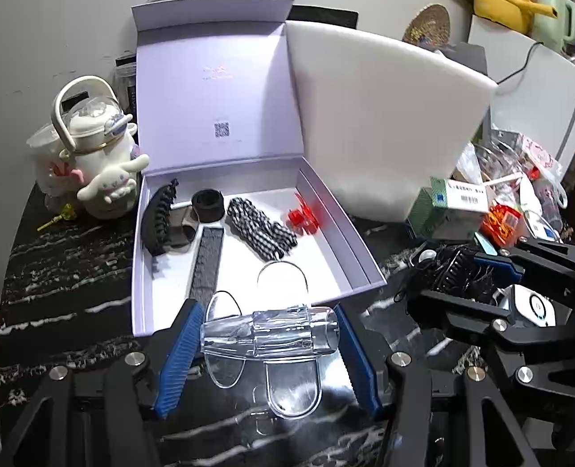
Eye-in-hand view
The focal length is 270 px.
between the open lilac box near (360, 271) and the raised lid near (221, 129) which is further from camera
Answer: raised lid
